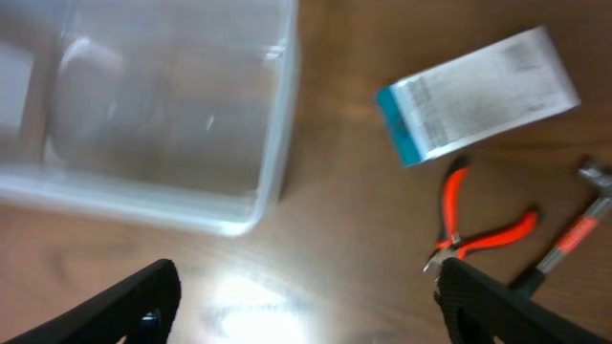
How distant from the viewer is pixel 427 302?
28.2cm

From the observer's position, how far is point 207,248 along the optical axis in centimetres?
31.6

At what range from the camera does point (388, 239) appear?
29.1 cm

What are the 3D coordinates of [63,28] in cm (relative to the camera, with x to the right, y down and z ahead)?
(-28.2, -16.8, 36.2)

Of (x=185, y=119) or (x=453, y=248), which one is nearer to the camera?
(x=453, y=248)

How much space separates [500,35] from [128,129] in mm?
390

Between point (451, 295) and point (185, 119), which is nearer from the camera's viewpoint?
point (451, 295)

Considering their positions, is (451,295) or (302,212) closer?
(451,295)

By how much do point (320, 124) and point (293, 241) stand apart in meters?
0.118

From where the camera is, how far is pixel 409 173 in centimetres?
29.3

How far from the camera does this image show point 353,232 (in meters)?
0.296

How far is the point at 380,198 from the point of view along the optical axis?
0.295m

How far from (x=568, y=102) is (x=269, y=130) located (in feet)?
0.863

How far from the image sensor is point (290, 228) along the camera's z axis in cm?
30.6

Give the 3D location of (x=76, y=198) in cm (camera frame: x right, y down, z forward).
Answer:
(-25.4, 3.1, 34.4)

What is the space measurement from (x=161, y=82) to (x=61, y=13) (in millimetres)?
161

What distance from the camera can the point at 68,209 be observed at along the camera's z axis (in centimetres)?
34.4
